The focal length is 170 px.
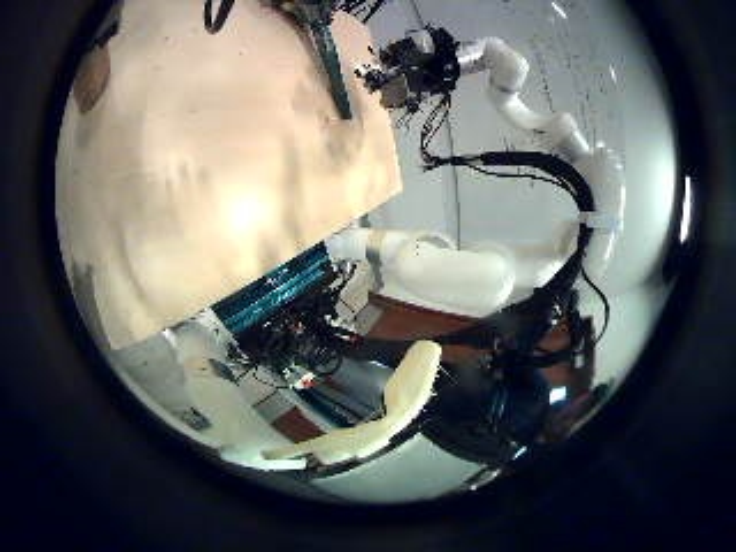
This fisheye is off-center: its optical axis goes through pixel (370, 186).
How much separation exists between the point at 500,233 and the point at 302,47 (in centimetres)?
133.8

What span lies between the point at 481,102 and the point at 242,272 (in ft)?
3.987

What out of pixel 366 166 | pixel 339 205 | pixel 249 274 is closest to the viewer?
pixel 249 274

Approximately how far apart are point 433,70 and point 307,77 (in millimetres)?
307

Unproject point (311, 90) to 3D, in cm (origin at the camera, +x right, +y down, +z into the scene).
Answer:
(-15.0, -24.3, 39.4)

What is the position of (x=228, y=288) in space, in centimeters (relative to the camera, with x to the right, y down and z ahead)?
(-25.2, 18.1, 22.2)

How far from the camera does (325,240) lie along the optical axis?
1.574 feet

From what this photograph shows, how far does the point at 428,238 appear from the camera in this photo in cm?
33.1

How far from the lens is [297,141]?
365 mm

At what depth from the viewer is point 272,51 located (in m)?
0.297

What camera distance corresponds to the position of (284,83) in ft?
1.087

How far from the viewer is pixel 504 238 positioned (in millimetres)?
916

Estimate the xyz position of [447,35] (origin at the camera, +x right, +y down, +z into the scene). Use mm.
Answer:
(154, -303, 258)

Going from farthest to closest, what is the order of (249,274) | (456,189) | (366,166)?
(456,189), (366,166), (249,274)

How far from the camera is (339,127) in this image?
471 millimetres

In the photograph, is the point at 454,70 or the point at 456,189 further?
the point at 456,189

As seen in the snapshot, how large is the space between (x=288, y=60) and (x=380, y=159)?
43.4cm

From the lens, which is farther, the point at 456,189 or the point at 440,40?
the point at 456,189

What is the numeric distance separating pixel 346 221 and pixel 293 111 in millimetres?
313

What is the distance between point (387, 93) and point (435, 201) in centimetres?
100.5

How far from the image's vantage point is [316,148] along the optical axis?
40.6cm

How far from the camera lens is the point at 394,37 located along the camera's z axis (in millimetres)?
996

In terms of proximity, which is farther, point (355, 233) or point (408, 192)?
point (408, 192)
